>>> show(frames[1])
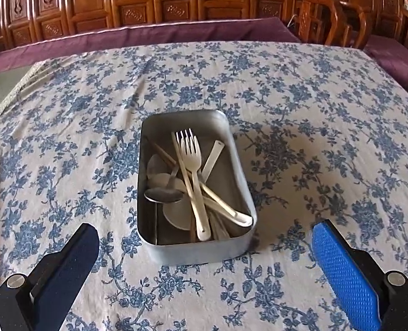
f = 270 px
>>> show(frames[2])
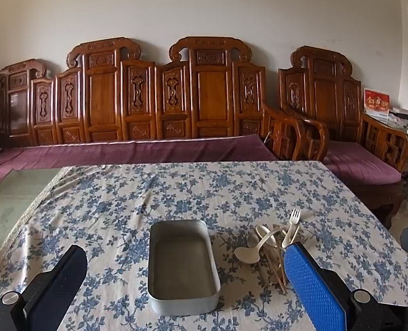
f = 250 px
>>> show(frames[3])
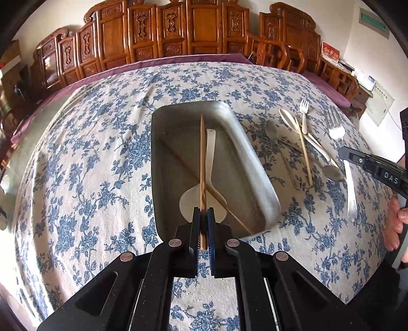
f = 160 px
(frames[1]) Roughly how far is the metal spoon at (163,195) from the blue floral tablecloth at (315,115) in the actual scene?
34.4 cm

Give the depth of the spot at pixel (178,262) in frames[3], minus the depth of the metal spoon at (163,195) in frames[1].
-21.6 cm

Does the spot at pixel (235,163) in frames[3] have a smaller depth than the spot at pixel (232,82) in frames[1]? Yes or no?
Yes

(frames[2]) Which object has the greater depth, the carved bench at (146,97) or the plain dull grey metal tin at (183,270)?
The carved bench

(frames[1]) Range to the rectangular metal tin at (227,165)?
38.6 cm

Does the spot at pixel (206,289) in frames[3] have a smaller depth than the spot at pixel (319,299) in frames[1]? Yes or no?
Yes

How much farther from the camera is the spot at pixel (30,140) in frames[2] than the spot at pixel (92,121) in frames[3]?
116.3 cm

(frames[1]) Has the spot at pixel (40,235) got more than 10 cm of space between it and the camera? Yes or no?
Yes

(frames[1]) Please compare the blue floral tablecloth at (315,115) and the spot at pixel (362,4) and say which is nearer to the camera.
The blue floral tablecloth at (315,115)

